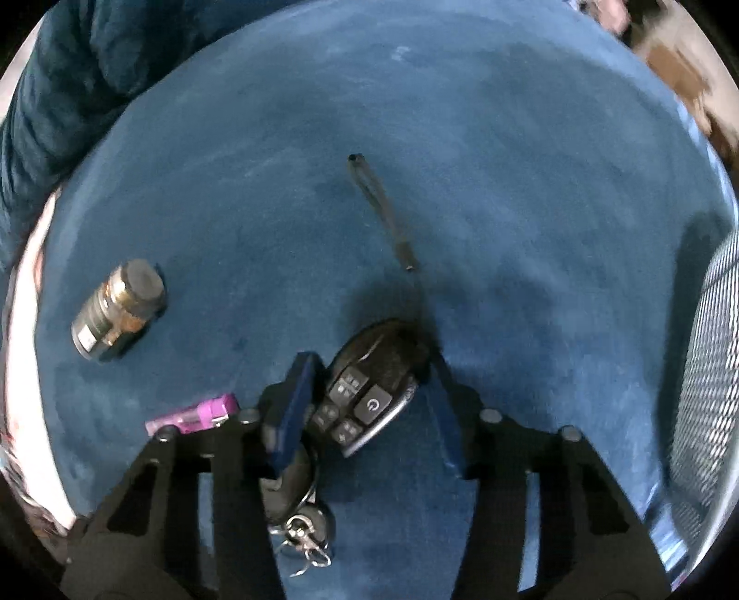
Query: How broad is the key fob at (x=375, y=374)?
A) 0.8 inches
B) 1.3 inches
Result: B
Query: Depth of the purple tube at (x=208, y=413) from the viewer?
A) 4.6 inches
B) 1.6 inches
C) 2.7 inches
Result: A
Query: From the camera, how far is the key fob at (x=375, y=374)?
A) 8.9 inches
B) 2.0 inches
C) 0.9 inches
D) 4.2 inches
Result: D
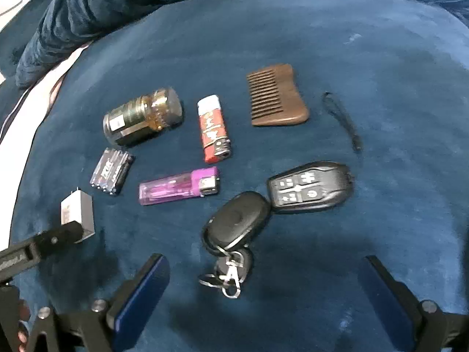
Query: How broad is the purple lighter at (x=201, y=182)?
A) 2.9 inches
B) 1.6 inches
C) 0.9 inches
D) 5.3 inches
Result: C
Query: Depth of the purple lighter at (x=201, y=182) from the viewer?
A) 15.4 inches
B) 3.2 inches
C) 33.4 inches
D) 7.1 inches
Result: D
Query: From the camera, how far is the brown comb at (x=277, y=102)?
A) 8.0 inches
B) 2.5 inches
C) 14.5 inches
D) 4.4 inches
Result: A
